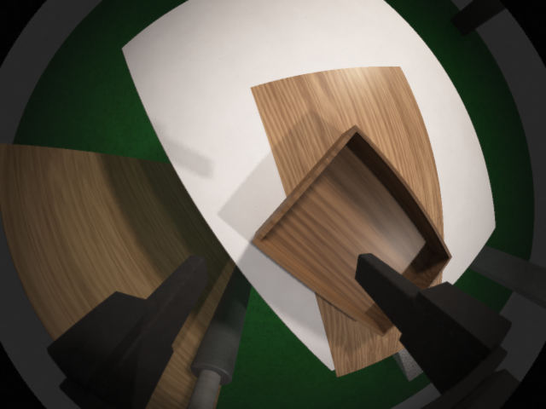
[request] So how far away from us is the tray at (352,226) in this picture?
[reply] approximately 240 mm
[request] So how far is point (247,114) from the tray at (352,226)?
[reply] approximately 204 mm
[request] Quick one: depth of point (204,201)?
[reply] approximately 241 mm
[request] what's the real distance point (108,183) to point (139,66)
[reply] approximately 420 mm
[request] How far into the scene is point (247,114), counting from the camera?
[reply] approximately 228 mm
